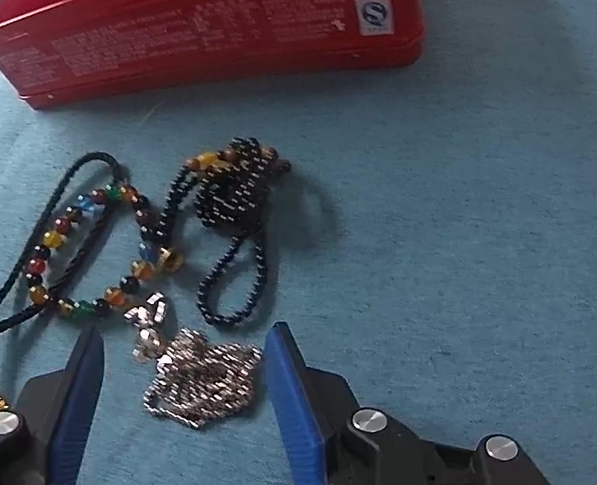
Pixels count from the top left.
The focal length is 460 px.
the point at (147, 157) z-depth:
205 millimeters
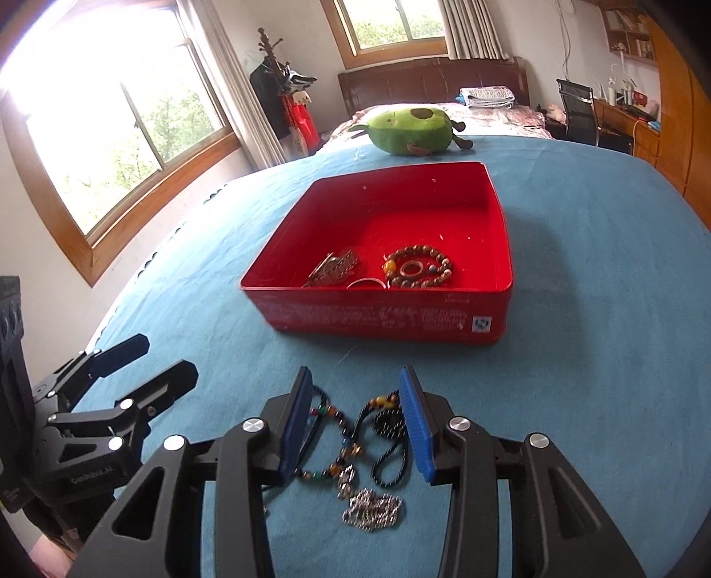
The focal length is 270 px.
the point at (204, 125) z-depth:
1463 millimeters
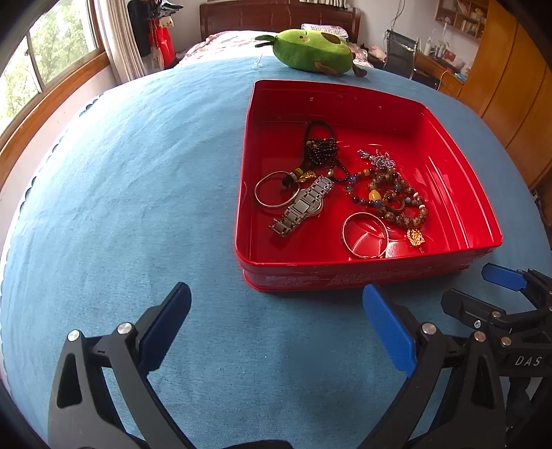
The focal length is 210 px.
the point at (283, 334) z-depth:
147 millimeters
